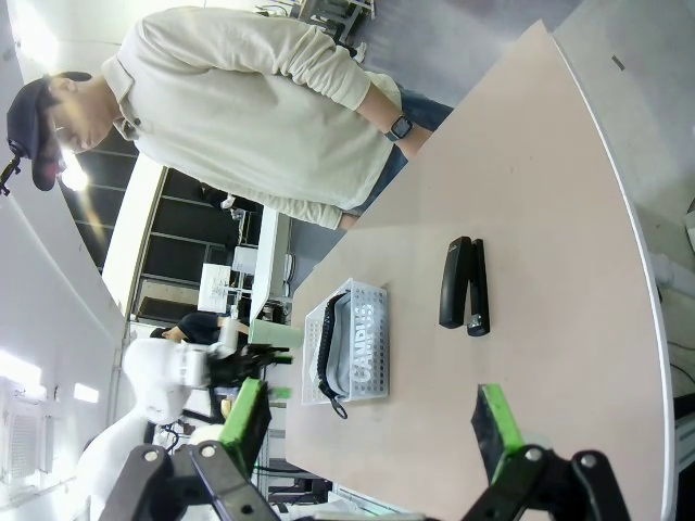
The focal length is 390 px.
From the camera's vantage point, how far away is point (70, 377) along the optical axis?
126.54 inches

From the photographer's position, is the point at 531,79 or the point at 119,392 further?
the point at 119,392

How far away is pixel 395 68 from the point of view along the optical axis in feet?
9.72

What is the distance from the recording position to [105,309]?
14.972ft

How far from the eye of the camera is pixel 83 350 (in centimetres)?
362.5

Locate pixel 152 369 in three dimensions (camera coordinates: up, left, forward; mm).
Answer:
(-197, 381, 687)

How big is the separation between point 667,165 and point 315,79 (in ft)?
3.44

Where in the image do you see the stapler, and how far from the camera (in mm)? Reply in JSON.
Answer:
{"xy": [464, 283], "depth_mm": 443}

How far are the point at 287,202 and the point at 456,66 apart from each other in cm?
174.2

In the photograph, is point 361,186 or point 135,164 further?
point 135,164

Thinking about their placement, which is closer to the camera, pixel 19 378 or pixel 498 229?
pixel 498 229

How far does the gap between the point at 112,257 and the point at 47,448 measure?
4072 millimetres

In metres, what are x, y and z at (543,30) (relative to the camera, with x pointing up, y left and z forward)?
(0.303, -0.249, 0.392)

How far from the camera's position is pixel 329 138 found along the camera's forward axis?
31.31 inches

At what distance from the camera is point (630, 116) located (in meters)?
1.01

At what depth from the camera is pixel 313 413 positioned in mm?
997

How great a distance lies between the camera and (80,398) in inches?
136.97

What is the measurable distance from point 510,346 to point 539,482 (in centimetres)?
34.1
